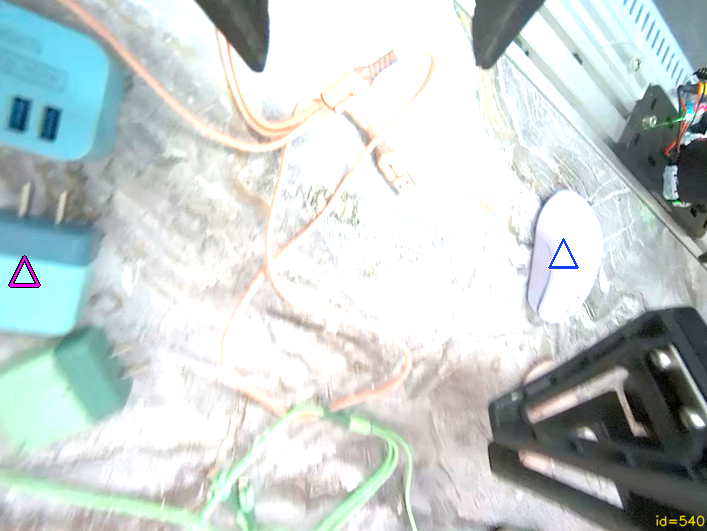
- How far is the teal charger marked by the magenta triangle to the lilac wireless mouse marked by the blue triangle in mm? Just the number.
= 348
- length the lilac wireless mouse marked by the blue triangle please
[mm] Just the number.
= 112
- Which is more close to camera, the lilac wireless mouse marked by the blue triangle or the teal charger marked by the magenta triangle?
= teal charger
